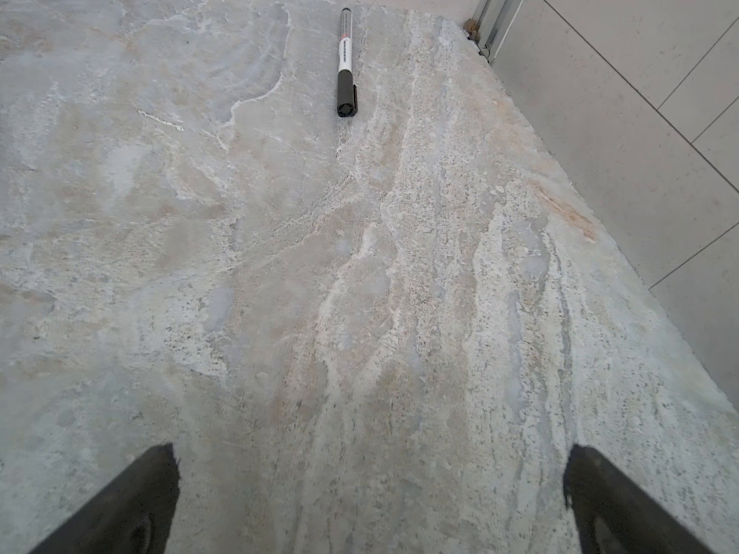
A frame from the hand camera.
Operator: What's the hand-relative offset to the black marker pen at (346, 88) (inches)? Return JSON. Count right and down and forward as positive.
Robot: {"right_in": -0.9, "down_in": -1.6, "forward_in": 8.8}
